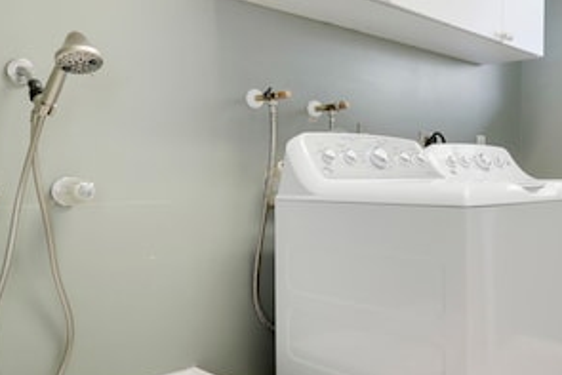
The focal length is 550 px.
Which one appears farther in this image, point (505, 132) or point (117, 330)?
point (505, 132)

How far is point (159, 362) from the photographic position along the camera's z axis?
166cm

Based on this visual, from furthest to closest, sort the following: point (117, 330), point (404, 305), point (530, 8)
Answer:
1. point (530, 8)
2. point (117, 330)
3. point (404, 305)

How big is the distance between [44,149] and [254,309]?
791 mm

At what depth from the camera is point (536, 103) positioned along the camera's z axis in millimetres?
2879

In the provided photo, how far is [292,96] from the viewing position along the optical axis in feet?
6.23

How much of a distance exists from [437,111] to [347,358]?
4.62ft

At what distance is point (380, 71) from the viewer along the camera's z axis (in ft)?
7.22

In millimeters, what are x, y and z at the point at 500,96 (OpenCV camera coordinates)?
(1192, -497, 2821)

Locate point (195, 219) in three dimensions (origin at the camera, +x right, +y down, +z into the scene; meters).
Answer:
(-0.24, 0.09, 1.71)

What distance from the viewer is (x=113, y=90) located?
1545mm

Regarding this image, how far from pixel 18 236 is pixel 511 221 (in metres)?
1.15

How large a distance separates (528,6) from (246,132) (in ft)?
4.67

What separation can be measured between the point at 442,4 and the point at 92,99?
1177 millimetres

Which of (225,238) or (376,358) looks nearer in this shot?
(376,358)

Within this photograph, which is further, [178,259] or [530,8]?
[530,8]

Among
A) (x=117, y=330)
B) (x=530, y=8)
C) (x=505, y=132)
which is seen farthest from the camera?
(x=505, y=132)

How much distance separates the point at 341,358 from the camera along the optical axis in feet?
4.69

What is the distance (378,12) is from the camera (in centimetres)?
181

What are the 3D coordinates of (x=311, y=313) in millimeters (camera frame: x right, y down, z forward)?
(93, 340, 1526)

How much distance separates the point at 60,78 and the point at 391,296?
0.88m

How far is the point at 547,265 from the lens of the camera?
133 cm

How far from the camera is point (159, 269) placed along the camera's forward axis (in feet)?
5.41
